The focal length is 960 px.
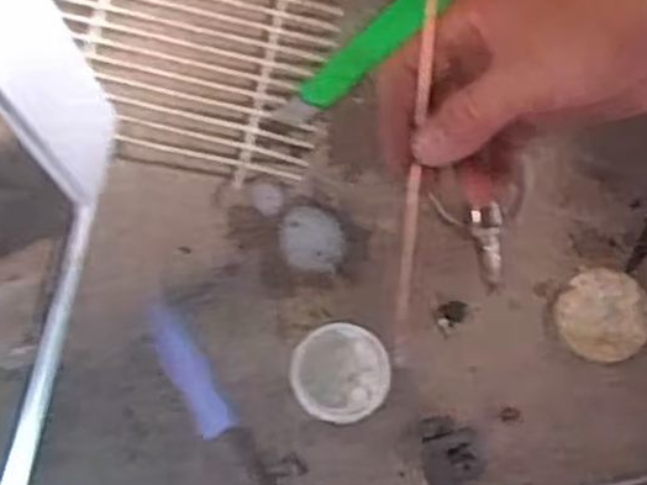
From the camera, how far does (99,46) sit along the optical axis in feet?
2.05

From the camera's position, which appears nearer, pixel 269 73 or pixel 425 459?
pixel 425 459

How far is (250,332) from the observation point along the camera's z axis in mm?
597

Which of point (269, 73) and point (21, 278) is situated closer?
point (21, 278)

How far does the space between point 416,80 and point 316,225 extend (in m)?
0.20

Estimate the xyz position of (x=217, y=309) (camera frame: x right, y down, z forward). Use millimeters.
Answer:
(-66, 41, 600)

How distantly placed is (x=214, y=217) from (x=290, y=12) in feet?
0.49

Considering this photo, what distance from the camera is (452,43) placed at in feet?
1.38

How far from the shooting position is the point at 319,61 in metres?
0.64

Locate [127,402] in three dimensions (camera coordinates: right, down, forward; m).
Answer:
(-0.121, 0.099, 0.597)

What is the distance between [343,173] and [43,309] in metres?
0.20

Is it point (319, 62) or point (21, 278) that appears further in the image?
point (319, 62)

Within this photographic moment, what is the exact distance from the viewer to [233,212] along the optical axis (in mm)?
614

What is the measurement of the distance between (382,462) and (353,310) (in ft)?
0.31

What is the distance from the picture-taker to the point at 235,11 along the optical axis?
2.092 ft

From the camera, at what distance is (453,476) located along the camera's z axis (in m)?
0.57

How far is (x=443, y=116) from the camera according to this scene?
0.41m

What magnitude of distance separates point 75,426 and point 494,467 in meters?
0.25

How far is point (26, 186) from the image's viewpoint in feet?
1.87

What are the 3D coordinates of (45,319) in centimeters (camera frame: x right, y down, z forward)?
(-15.5, 4.3, 53.8)

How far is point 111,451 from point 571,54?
363mm
